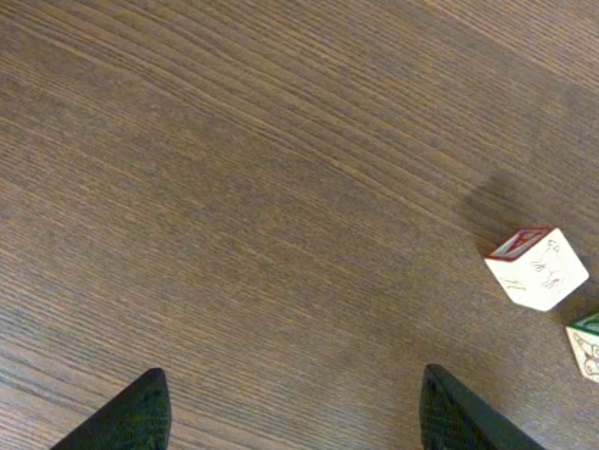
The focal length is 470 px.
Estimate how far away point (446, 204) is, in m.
0.254
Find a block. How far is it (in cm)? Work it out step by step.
Position in the image: (537, 268)
Opposite edges: (504, 291), (569, 246)
Apparent size = √((569 - 504)² + (291 - 246)²) = 79 px
Actual size ≈ 4.0 cm
Depth = focal length × actual size / apparent size = 470 × 4.0 / 79 = 23.8 cm
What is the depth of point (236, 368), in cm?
24.1
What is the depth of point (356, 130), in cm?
24.9
